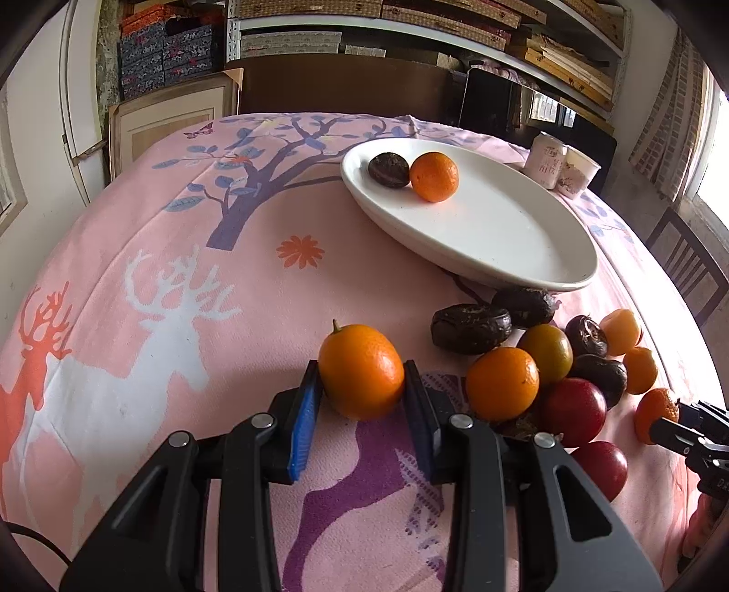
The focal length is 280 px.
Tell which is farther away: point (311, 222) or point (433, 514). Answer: Point (311, 222).
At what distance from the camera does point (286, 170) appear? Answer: 267mm.
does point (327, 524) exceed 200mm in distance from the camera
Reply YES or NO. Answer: NO.
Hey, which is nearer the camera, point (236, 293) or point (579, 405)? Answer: Point (579, 405).
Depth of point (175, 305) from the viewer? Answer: 144mm.
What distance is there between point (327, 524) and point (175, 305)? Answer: 145mm.
